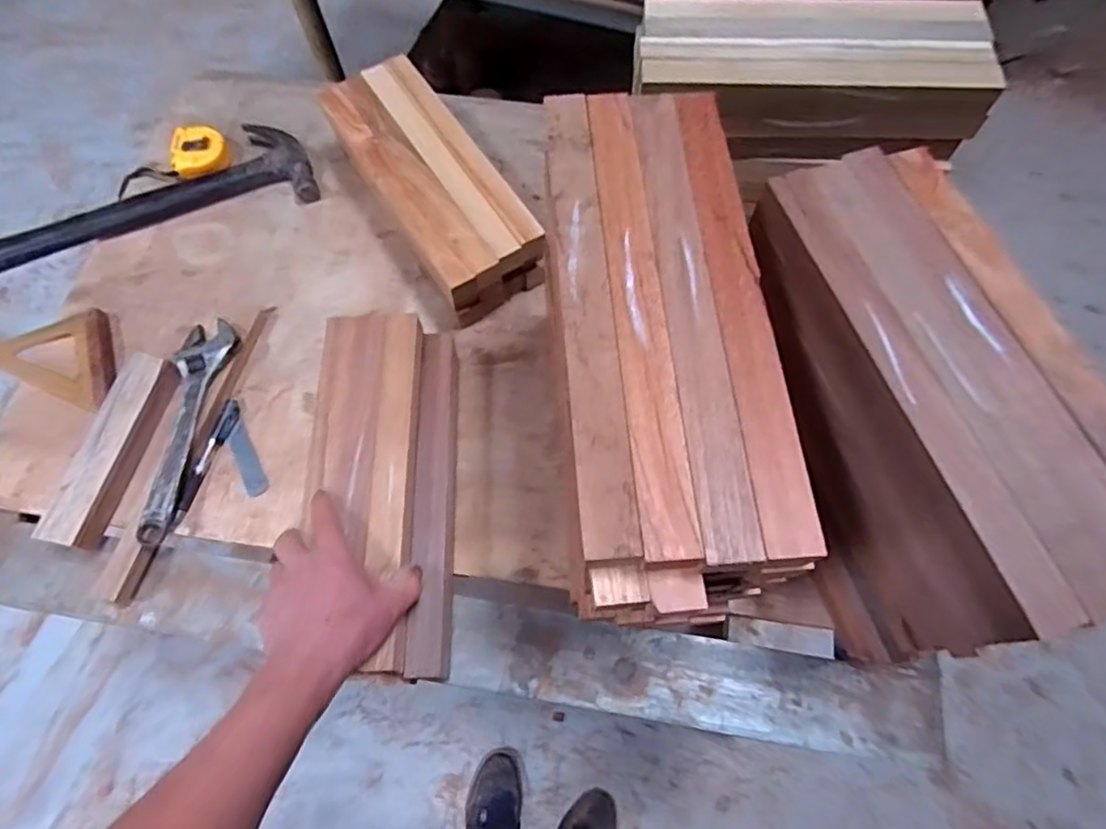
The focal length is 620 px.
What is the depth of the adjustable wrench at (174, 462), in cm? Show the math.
Edge pixels: (222, 319), (137, 541)
Real span parallel to the image plane ≈ 24.2 cm
Span in the image = √((222 - 137)² + (541 - 319)²) = 238 px
Distance from the camera = focal length · real span / span in the image = 620 · 24.2 / 238 = 63.0 cm
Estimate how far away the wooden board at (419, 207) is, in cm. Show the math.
Edge pixels: (326, 87), (481, 292)
Real span parallel to the image plane ≈ 28.9 cm
Span in the image = √((481 - 326)² + (292 - 87)²) = 257 px
Distance from the camera = focal length · real span / span in the image = 620 · 28.9 / 257 = 69.7 cm
